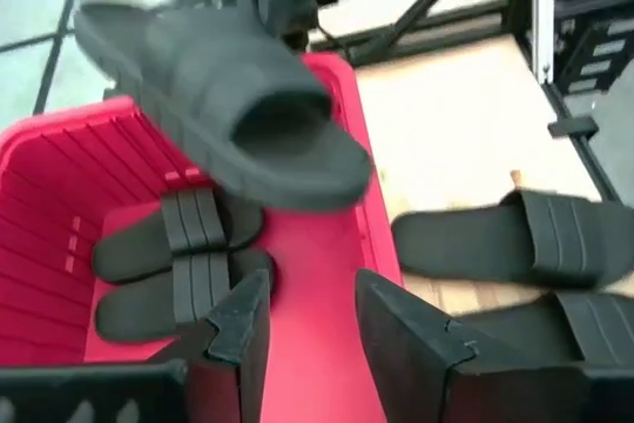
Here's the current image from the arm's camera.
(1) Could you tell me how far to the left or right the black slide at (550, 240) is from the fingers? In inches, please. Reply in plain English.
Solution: To line the gripper up with the black slide at (550, 240), it needs to move 11.4 inches to the right.
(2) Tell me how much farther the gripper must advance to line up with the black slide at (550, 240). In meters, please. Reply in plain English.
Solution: For the fingertips to be even with the black slide at (550, 240), the arm must advance 0.286 meters.
